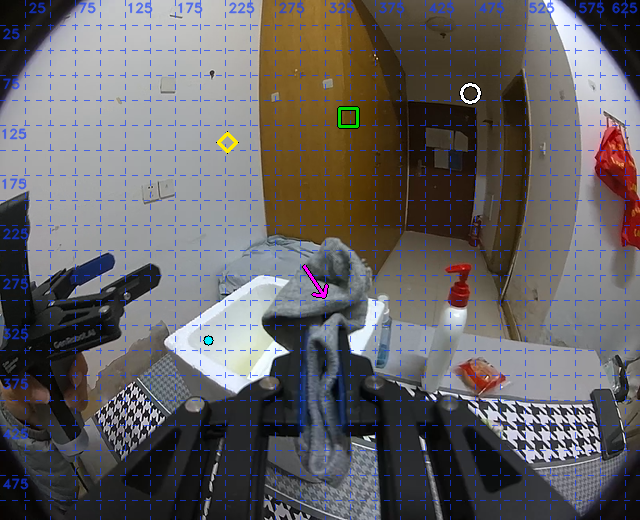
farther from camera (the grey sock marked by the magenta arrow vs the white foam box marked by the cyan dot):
the white foam box
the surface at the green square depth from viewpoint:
3.9 ft
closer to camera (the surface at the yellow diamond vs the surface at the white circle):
the surface at the yellow diamond
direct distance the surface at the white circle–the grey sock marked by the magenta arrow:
13.3 ft
